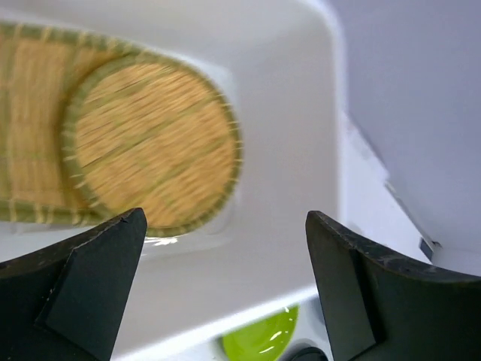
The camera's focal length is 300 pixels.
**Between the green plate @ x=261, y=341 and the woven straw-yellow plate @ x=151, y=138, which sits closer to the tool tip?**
The woven straw-yellow plate

